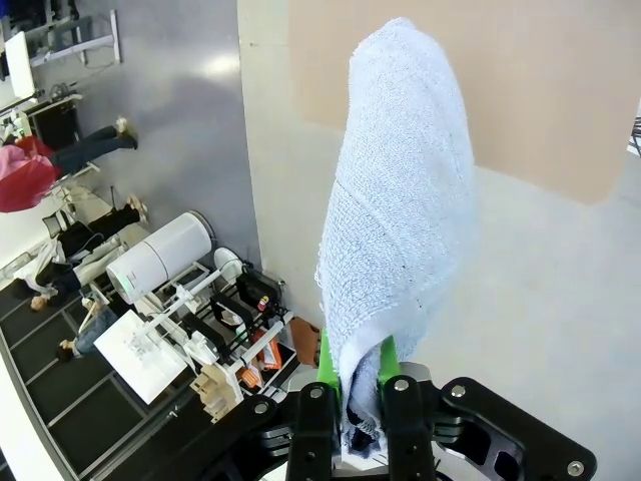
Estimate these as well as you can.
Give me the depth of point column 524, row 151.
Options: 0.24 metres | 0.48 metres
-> 0.48 metres
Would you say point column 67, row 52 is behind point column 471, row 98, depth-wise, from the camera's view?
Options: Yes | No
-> Yes
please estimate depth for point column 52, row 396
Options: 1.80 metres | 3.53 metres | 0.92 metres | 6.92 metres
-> 3.53 metres
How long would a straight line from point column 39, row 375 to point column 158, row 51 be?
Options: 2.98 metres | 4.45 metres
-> 4.45 metres
